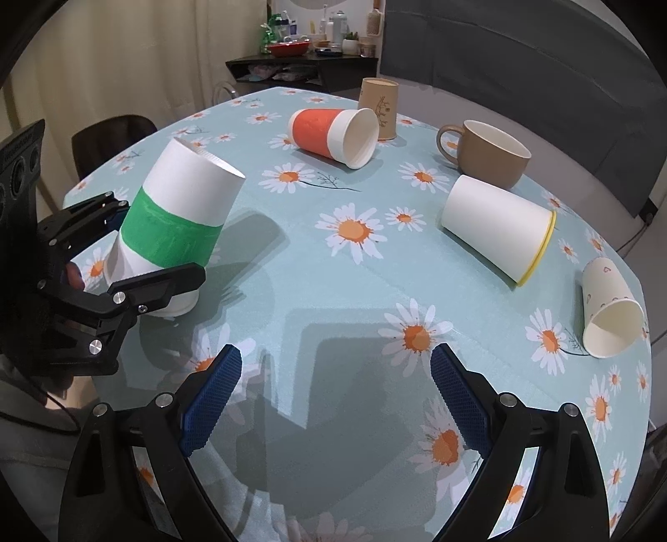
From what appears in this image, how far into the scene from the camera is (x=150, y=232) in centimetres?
10.5

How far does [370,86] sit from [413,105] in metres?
0.739

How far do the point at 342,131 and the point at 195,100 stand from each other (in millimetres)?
1159

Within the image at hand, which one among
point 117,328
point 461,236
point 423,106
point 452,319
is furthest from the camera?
point 423,106

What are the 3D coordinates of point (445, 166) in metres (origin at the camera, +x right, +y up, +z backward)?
(0.154, 0.151, -0.301)

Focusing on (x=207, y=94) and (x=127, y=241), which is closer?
(x=127, y=241)

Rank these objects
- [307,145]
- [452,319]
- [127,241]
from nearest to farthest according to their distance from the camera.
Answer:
[127,241] < [452,319] < [307,145]

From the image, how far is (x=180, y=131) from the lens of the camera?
1.206ft

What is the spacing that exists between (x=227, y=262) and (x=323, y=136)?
0.532 ft

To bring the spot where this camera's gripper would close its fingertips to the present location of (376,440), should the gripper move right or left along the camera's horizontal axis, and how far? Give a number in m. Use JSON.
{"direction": "right", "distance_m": 0.023}

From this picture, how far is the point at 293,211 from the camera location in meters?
0.226

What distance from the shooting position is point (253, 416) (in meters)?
0.126

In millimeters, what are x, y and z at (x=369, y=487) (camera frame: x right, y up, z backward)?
(20, -115, -105)

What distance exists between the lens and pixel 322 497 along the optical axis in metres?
0.101

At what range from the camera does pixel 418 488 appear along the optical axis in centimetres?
10.3

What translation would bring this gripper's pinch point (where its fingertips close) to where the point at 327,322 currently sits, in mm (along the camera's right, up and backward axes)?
(-4, 7, -35)

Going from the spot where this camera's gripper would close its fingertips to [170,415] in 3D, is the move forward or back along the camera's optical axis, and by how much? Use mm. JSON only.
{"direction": "back", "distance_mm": 67}

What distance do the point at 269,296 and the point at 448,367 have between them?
123mm

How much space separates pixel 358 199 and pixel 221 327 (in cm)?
16.8

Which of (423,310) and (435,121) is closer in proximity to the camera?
(423,310)

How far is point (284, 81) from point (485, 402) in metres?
1.160

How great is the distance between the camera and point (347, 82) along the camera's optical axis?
0.756 m

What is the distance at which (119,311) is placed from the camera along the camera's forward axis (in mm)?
88

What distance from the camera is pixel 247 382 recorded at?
0.453 ft

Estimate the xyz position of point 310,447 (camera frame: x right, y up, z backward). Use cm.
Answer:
(-1.2, -9.3, -11.8)

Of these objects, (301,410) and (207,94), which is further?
(207,94)

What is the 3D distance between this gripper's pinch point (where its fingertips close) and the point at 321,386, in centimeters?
2.9
